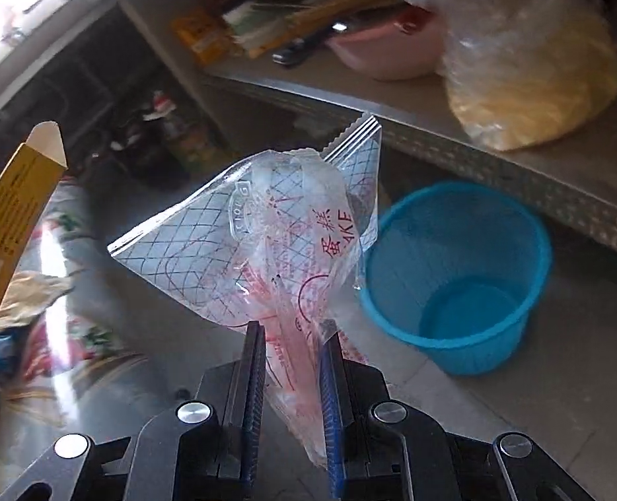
**Camera distance of the surface at (528, 2)? Roughly is fine.**
About 217 millimeters

**i need the depth for the surface at (55, 492)
Roughly is fine.**
About 48 millimeters

**Where along the depth axis is the surface at (178, 270), counting from the camera? Roughly is fine.**
About 115 millimeters

**The surface at (578, 88) and the surface at (336, 188): distance? Roughly is fine.**
About 316 millimeters

**Is the surface at (160, 148) more than 800 millimeters from where the picture was taken?**
Yes

**More than 300 millimeters between the camera and the surface at (487, 421)?**
Yes

**Estimate how far from the lens the surface at (336, 188) is. Roughly is fine.**
About 112 millimeters

